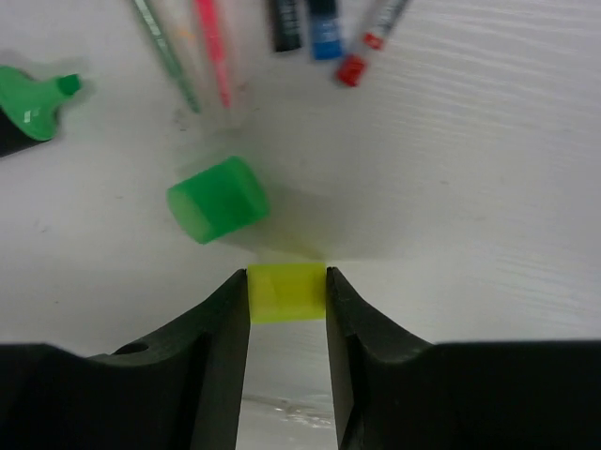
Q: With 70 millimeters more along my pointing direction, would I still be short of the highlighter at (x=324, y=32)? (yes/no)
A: No
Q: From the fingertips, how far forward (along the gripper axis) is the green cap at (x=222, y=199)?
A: 15 millimeters from the fingertips.
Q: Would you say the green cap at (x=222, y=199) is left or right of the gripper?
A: Confirmed: left.
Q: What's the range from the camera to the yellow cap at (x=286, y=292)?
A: Maybe 149 millimeters.
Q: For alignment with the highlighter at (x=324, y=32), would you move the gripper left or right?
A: Right for the highlighter at (x=324, y=32).
